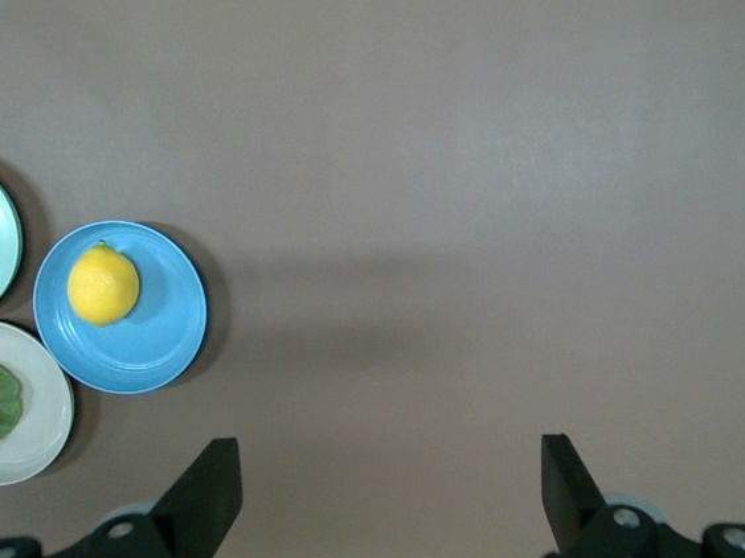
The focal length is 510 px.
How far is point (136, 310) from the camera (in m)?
0.587
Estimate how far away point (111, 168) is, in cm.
57.7
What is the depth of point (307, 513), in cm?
61.4
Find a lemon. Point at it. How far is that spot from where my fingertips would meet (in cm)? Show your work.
Where the fingertips would meet: pixel (393, 442), depth: about 16.4 cm
Lemon: pixel (105, 286), depth: about 53.3 cm
Ahead = object depth - fingertip depth = 53.3 - 16.4 = 36.9 cm
Right of the fingertips: about -32.7 cm
Down from the fingertips: about -2.8 cm
Distance = sqrt(ahead^2 + right^2 + down^2) = sqrt(36.9^2 + (-32.7)^2 + (-2.8)^2) = 49.4 cm
